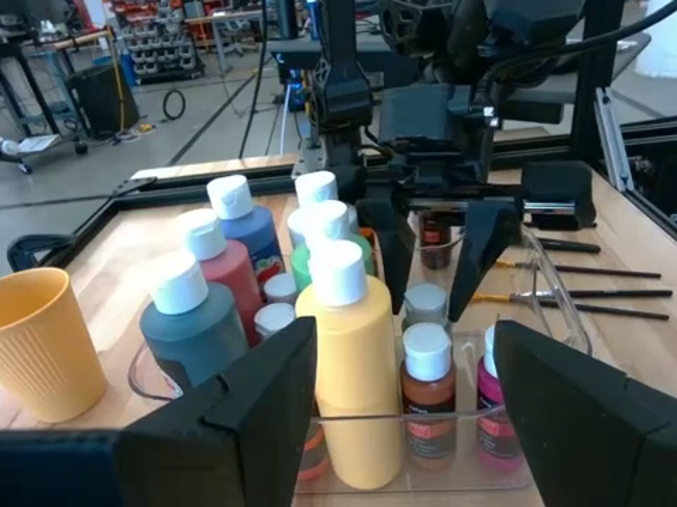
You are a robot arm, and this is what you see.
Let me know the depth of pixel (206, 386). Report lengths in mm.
73 mm
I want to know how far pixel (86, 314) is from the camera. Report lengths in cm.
50.7 cm
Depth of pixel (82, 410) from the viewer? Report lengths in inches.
15.1 in
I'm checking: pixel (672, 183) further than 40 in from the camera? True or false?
false
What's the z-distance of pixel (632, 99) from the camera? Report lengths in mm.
3237 mm
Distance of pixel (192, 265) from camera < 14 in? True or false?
true
